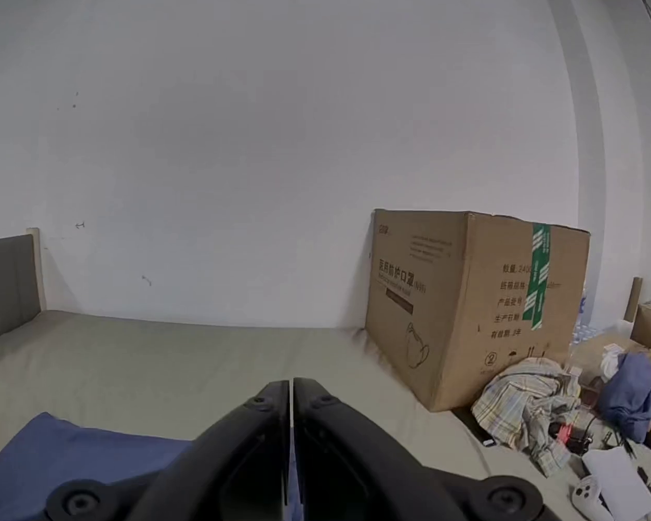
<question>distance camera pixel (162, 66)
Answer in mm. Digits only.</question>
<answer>928</answer>
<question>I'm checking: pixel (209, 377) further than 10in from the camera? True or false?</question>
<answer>true</answer>
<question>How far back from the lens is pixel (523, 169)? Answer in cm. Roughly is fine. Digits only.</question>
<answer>128</answer>
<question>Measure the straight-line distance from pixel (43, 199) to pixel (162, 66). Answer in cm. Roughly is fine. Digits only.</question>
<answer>82</answer>
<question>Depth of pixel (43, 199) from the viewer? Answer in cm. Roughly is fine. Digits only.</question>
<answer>90</answer>
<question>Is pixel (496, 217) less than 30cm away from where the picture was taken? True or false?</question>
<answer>false</answer>
